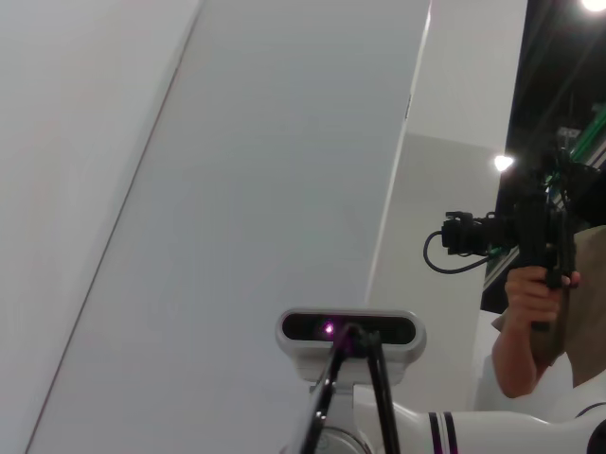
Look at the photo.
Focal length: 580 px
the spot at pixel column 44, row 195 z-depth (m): 0.670
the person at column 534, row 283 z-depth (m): 0.786
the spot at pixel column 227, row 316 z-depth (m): 0.756
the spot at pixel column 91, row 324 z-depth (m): 0.767
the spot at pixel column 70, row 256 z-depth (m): 0.737
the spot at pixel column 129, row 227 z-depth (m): 0.809
